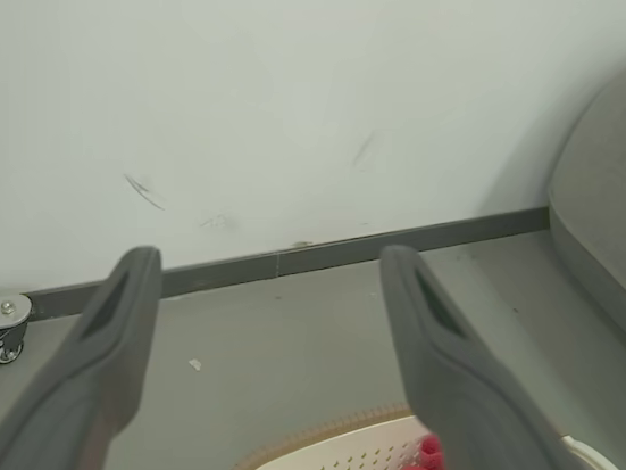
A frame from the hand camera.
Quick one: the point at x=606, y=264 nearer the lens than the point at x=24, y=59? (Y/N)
N

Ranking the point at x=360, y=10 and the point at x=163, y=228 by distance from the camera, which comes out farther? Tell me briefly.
The point at x=163, y=228.

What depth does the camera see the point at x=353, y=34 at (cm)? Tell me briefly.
I'd estimate 54.3cm.

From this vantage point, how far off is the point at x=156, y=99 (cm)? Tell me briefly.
Looks like 53.0cm.

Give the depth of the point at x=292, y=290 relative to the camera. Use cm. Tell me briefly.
73.2cm from the camera.

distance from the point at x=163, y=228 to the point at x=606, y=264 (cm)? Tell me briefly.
Roughly 51.2cm.

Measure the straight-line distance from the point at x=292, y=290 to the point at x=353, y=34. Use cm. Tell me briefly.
My estimate is 33.8cm.

